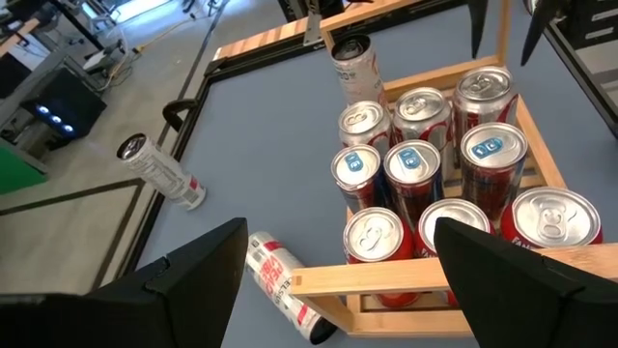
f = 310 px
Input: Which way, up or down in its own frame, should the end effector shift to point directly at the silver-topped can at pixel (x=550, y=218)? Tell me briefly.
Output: You'd move down.
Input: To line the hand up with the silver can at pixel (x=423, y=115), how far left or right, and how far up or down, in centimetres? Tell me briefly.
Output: Translate 11.2 centimetres to the right and 0.1 centimetres up.
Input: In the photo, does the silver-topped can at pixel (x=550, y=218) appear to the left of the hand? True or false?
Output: false
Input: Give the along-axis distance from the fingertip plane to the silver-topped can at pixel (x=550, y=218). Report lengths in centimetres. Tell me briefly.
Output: Approx. 11.4 centimetres.
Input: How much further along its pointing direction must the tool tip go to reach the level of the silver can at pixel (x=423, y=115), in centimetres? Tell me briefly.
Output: 25.1 centimetres more.
